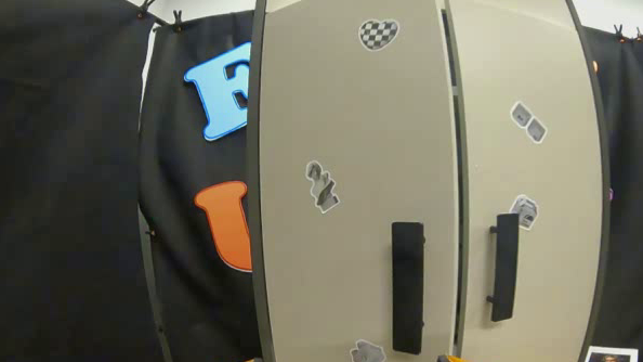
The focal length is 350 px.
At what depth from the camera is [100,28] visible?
0.729 metres

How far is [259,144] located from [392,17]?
0.228 m

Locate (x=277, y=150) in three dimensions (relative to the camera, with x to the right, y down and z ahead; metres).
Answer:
(-0.052, -0.041, 0.403)

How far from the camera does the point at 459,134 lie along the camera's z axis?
0.320 metres

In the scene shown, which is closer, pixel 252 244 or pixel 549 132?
pixel 549 132

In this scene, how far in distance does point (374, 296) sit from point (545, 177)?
247 millimetres

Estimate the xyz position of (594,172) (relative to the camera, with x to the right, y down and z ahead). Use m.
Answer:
(0.360, -0.022, 0.356)

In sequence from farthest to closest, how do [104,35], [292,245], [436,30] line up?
[104,35] > [292,245] > [436,30]

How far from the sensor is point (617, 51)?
2.763 ft

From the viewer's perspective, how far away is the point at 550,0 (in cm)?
42.4

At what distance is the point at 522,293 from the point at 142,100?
1090mm

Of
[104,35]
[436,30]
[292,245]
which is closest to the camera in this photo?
[436,30]

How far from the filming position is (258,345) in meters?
0.915

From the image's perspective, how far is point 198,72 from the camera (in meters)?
1.000

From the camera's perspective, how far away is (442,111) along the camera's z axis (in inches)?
12.14

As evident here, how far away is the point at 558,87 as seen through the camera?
349 mm

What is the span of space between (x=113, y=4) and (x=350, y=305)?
41.90 inches

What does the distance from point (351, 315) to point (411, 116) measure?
9.81 inches

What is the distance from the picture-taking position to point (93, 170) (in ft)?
2.492

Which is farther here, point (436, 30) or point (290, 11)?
point (290, 11)

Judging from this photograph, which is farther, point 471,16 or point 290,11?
point 290,11

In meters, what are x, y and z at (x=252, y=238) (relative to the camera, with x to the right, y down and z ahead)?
(-0.087, 0.080, 0.419)

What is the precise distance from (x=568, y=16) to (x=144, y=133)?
3.535ft
